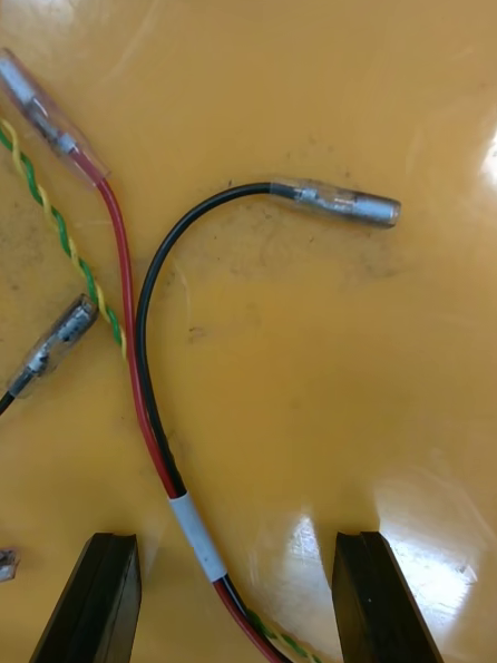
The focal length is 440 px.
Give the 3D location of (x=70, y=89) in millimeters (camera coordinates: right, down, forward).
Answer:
(-30, -41, 74)

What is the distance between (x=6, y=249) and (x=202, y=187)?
0.039 metres

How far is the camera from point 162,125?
7.5 centimetres

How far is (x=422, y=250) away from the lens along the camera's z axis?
0.082m

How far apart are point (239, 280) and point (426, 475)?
5.9cm

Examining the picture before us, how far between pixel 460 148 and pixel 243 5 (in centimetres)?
4.4

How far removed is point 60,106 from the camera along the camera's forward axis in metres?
0.074

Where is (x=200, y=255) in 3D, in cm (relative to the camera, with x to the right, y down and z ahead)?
(-0.9, -1.4, 8.2)

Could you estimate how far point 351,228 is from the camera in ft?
0.265

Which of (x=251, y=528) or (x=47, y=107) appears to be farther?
(x=251, y=528)

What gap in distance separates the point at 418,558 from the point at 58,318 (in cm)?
9.6

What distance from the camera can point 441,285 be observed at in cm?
8.4

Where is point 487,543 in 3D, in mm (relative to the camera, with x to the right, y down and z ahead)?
(55, 49, 101)

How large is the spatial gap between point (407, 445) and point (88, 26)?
9.8cm

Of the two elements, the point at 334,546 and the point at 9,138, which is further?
the point at 334,546

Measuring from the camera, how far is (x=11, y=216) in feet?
0.260

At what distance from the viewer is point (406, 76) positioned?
7.4 cm

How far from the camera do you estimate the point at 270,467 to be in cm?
9.5

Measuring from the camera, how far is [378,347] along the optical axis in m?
0.087

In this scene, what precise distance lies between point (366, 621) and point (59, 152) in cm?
9.8
